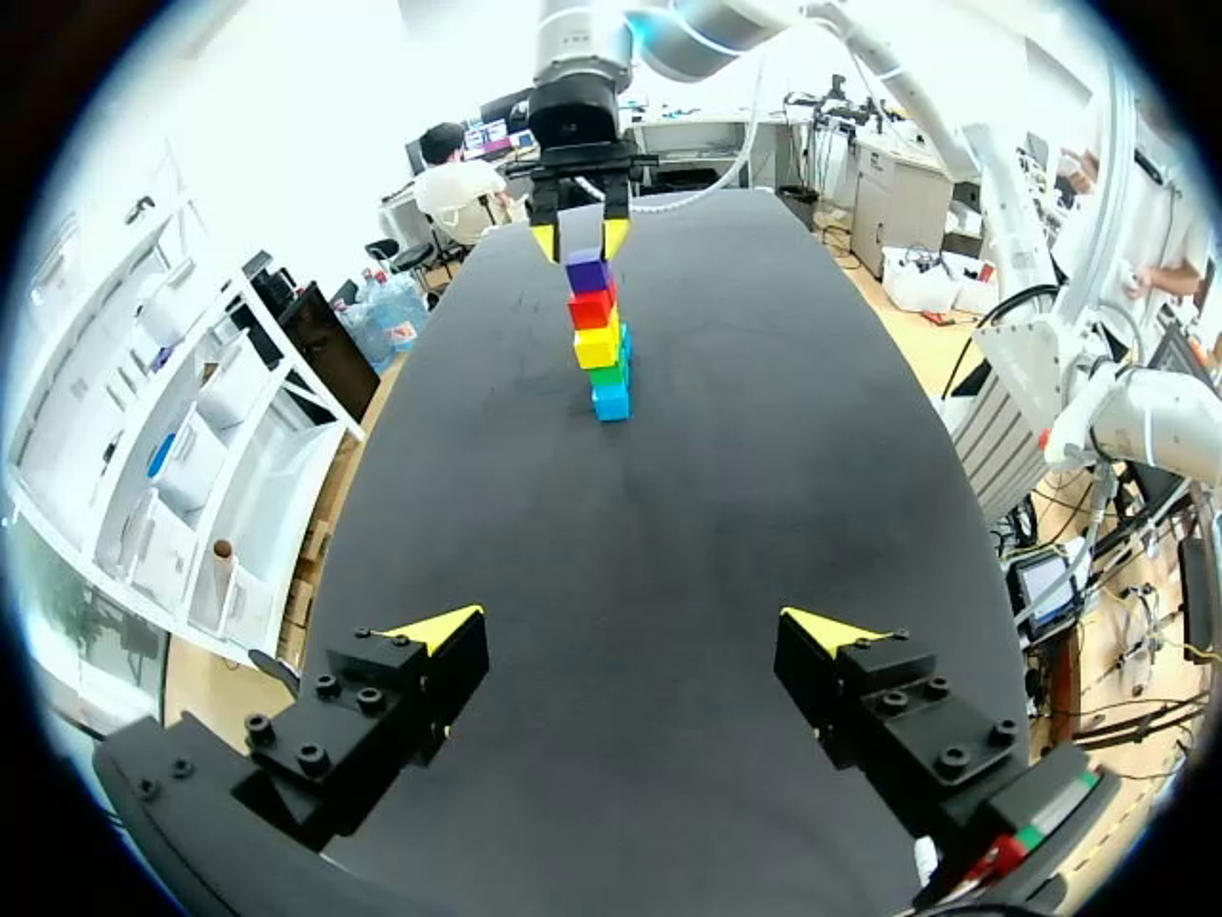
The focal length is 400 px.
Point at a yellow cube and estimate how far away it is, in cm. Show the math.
Pixel: (596, 344)
Endpoints: (572, 343), (620, 336)
Size in pixels = √((620 - 572)² + (343 - 336)²) = 49 px
True size ≈ 4.3 cm
Depth = focal length · true size / size in pixels = 400 · 4.3 / 49 = 35.1 cm
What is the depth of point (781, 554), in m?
0.294
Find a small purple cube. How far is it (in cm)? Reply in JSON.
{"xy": [587, 268], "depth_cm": 31.0}
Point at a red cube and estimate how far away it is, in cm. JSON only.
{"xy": [587, 306], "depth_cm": 32.6}
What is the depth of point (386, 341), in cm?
191.1
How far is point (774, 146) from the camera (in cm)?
206.4
